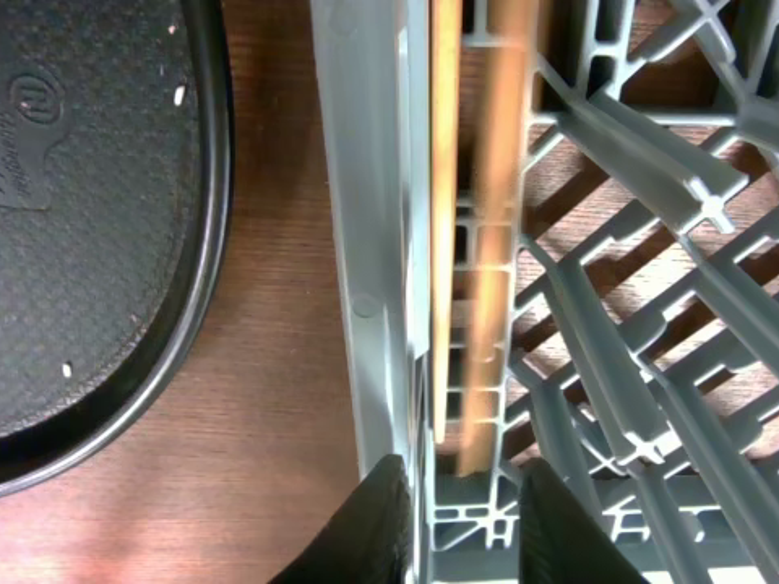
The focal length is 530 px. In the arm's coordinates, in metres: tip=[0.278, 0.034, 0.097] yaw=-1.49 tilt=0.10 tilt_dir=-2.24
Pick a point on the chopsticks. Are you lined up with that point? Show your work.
Chopsticks: at (484, 244)
Where the gripper would land: (436, 275)
Error right in the picture ≈ 0.016 m
Error up in the picture ≈ 0.007 m
Picture right, in the arm's axes = (cos(yaw), sin(yaw)) = (cos(-1.49), sin(-1.49)) = (0.081, -0.997)
Picture up, in the arm's axes = (-sin(yaw), cos(yaw)) = (0.997, 0.081)
Move = error right * picture right + error up * picture up = 0.016 * (0.081, -0.997) + 0.007 * (0.997, 0.081) = (0.008, -0.015) m
Goal = tip + move = (0.278, 0.034) + (0.008, -0.015) = (0.286, 0.019) m
Distance to move = sqrt(0.008^2 + (-0.015)^2) = 0.017 m
Lined up (within 0.02 m)? 0.017 < 0.02, so yes
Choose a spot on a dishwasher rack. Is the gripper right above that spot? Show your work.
Dishwasher rack: at (372, 244)
Where the gripper would land: (436, 275)
Error right in the picture ≈ -0.013 m
Error up in the picture ≈ 0.043 m
Picture right, in the arm's axes = (cos(yaw), sin(yaw)) = (cos(-1.49), sin(-1.49)) = (0.081, -0.997)
Picture up, in the arm's axes = (-sin(yaw), cos(yaw)) = (0.997, 0.081)
Move = error right * picture right + error up * picture up = -0.013 * (0.081, -0.997) + 0.043 * (0.997, 0.081) = (0.042, 0.016) m
Goal = tip + move = (0.278, 0.034) + (0.042, 0.016) = (0.320, 0.050) m
Distance to move = sqrt(0.042^2 + 0.016^2) = 0.045 m
Lined up (within 0.02 m)? 0.045 >= 0.02, so no
